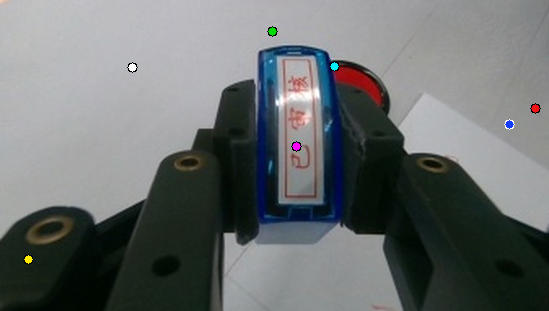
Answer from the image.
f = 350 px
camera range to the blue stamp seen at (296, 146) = 9.8 cm
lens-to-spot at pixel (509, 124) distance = 28.0 cm
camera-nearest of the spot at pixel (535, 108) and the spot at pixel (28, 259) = the spot at pixel (28, 259)
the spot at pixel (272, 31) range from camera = 30.8 cm
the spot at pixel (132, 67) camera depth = 27.2 cm
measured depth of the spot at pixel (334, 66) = 27.7 cm
